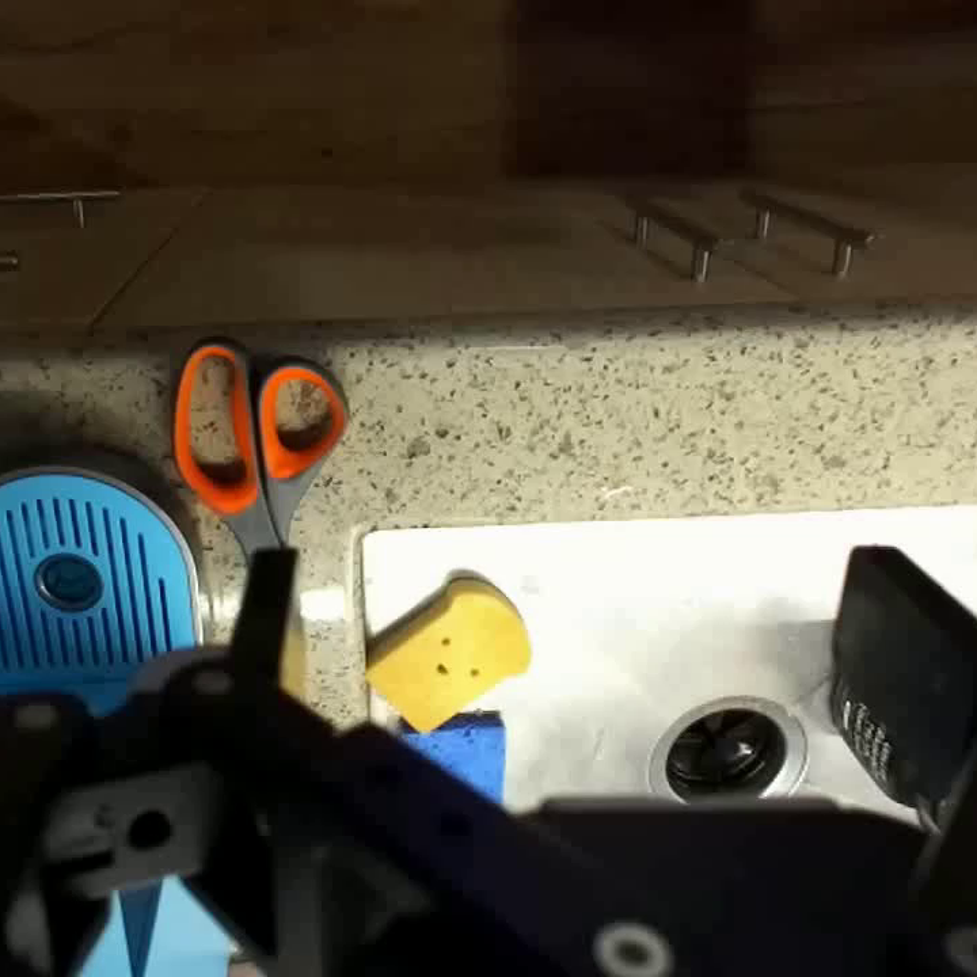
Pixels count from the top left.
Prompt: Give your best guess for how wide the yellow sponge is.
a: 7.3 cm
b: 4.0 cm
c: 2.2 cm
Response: a

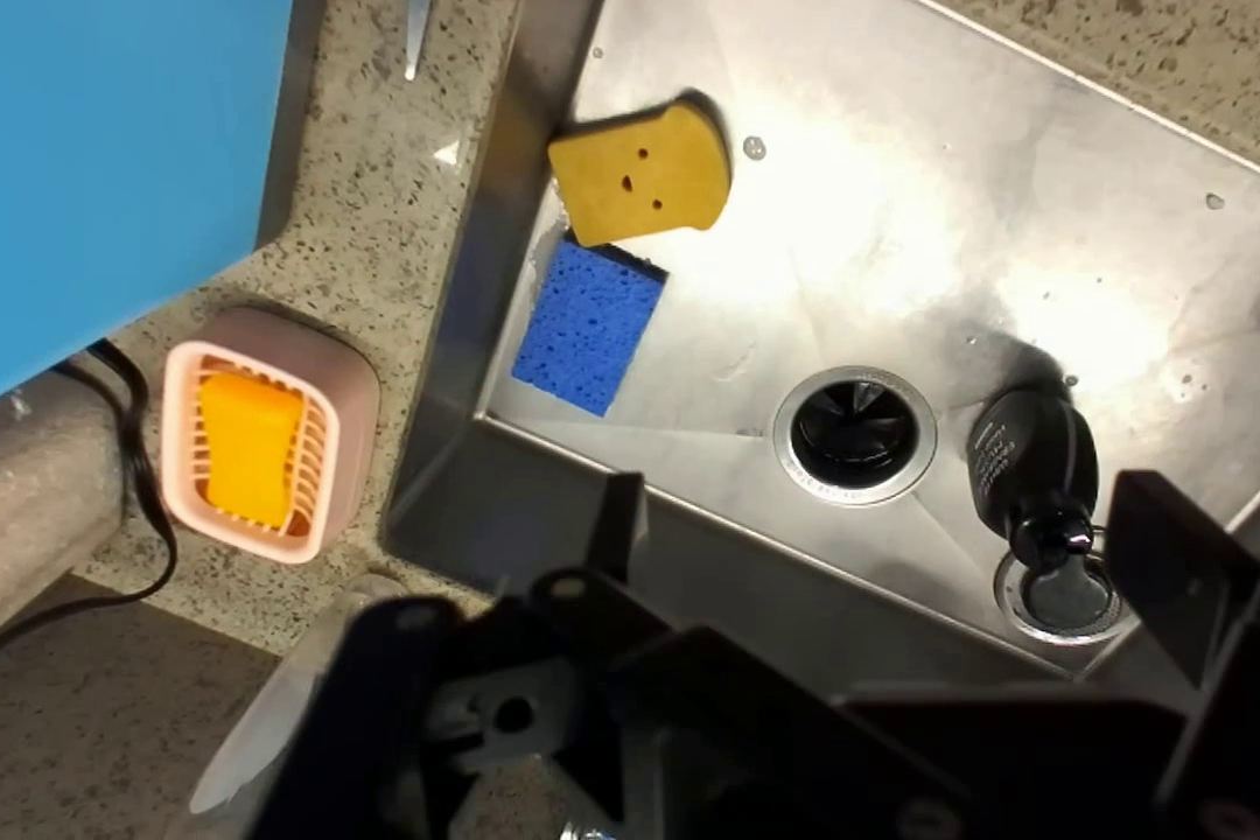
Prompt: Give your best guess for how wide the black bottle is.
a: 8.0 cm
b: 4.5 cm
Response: a

